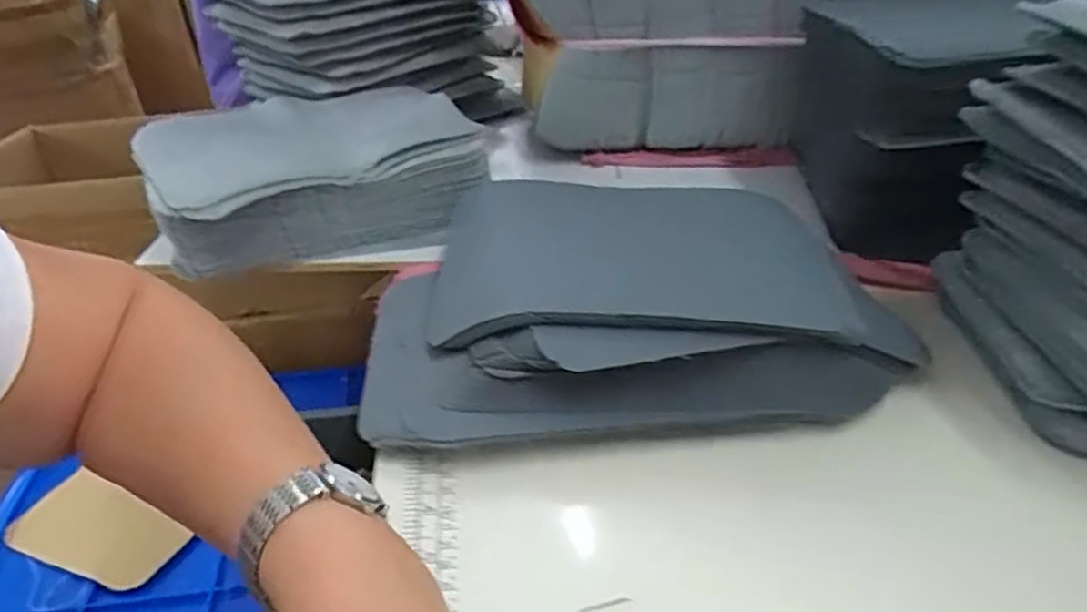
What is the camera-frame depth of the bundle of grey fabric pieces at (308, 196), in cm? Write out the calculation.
Edges: (146, 198), (486, 144)
Physical size across the line of sight ~ 26.8 cm
Size in the image = sqrt((486 - 146)**2 + (198 - 144)**2) = 344 px
Focal length ~ 700 px
Distance from the camera = focal length * physical size / size in the image = 700 * 26.8 / 344 = 54.5 cm
